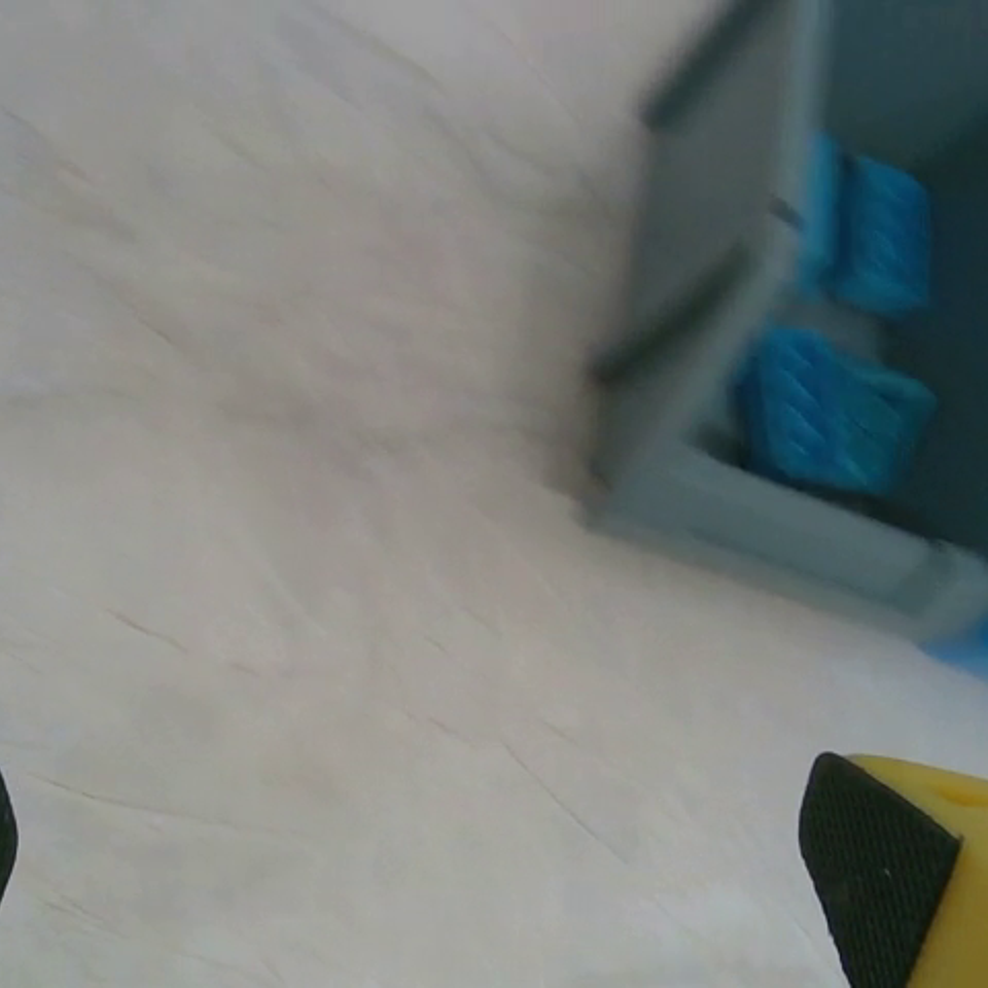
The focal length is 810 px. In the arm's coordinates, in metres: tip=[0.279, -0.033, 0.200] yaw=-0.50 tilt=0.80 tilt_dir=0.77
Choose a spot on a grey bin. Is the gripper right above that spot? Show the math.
Grey bin: pixel (949, 91)
Where the gripper would land: (235, 764)
Offset right in the image ≈ 0.284 m
Offset up in the image ≈ 0.276 m
Image right, in the arm's axes = (cos(yaw), sin(yaw)) = (cos(-0.50), sin(-0.50)) = (0.878, -0.479)
Image up, in the arm's axes = (-sin(yaw), cos(yaw)) = (0.479, 0.878)
Move = offset right × image right + offset up × image up = 0.284 × (0.878, -0.479) + 0.276 × (0.479, 0.878) = (0.382, 0.106) m
Target = tip + move = (0.279, -0.033) + (0.382, 0.106) = (0.661, 0.073) m
Length of the move = √(0.382² + 0.106²) = 0.396 m
Lined up (within 0.02 m)? 0.396 ≥ 0.02, so no
